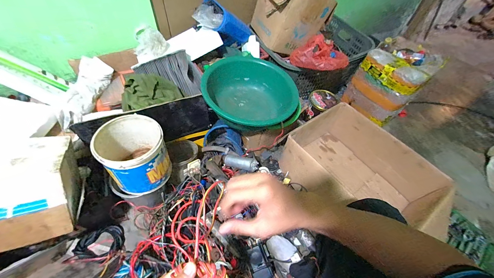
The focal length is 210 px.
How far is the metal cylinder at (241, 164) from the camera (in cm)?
85.1
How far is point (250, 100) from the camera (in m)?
0.775
